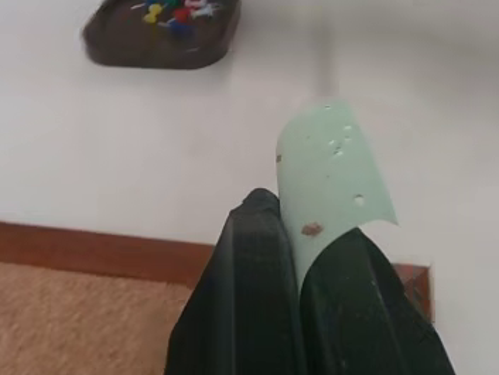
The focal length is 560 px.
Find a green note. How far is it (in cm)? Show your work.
Pixel: (332, 173)
Opposite edges: (281, 205), (380, 172)
Apparent size = √((380 − 281)² + (205 − 172)²) = 104 px
Physical size ≈ 1.6 cm
Depth = focal length × physical size / apparent size = 560 × 1.6 / 104 = 8.6 cm
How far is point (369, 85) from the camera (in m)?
0.304
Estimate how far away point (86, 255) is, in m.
0.212
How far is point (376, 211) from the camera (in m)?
0.077
